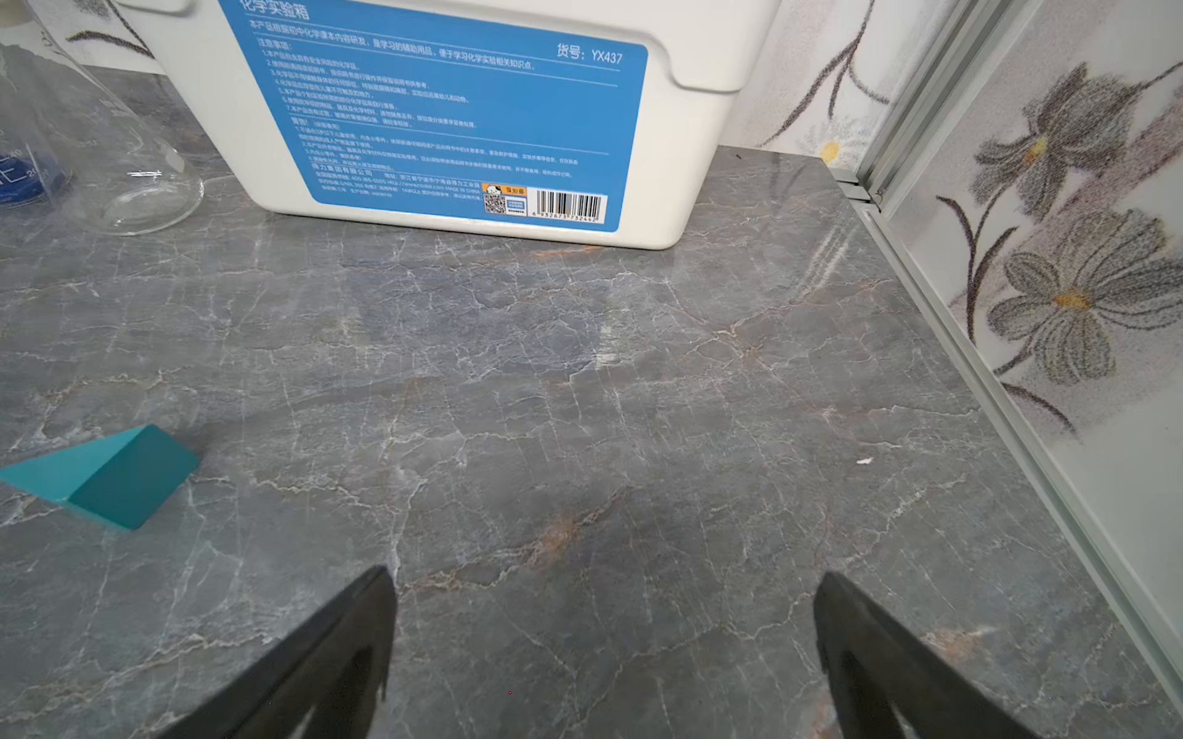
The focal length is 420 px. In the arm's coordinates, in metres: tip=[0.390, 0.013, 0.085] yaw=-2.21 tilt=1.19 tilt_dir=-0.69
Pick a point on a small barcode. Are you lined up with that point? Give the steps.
Small barcode: pixel (573, 206)
Where the gripper would land if lowered straight down: (578, 651)
Gap right in the picture: about -0.013 m
Gap up in the picture: about 0.206 m
Picture right, in the arm's axes = (cos(yaw), sin(yaw)) = (cos(-2.21), sin(-2.21)) = (-0.597, -0.803)
Picture up, in the arm's axes = (-sin(yaw), cos(yaw)) = (0.803, -0.597)
Move = gap right * picture right + gap up * picture up = -0.013 * (-0.597, -0.803) + 0.206 * (0.803, -0.597) = (0.173, -0.113) m
Target = tip + move = (0.390, 0.013) + (0.173, -0.113) = (0.563, -0.100) m
Length of the move = sqrt(0.173^2 + (-0.113)^2) = 0.207 m
Lined up (within 0.02 m)? 0.207 >= 0.02, so no
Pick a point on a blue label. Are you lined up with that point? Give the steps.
Blue label: pixel (437, 114)
Where the gripper would land if lowered straight down: (578, 651)
Gap right in the picture: about -0.084 m
Gap up in the picture: about 0.198 m
Picture right, in the arm's axes = (cos(yaw), sin(yaw)) = (cos(-2.21), sin(-2.21)) = (-0.597, -0.803)
Picture up, in the arm's axes = (-sin(yaw), cos(yaw)) = (0.803, -0.597)
Move = gap right * picture right + gap up * picture up = -0.084 * (-0.597, -0.803) + 0.198 * (0.803, -0.597) = (0.209, -0.051) m
Target = tip + move = (0.390, 0.013) + (0.209, -0.051) = (0.599, -0.038) m
Length of the move = sqrt(0.209^2 + (-0.051)^2) = 0.215 m
Lined up (within 0.02 m)? 0.215 >= 0.02, so no
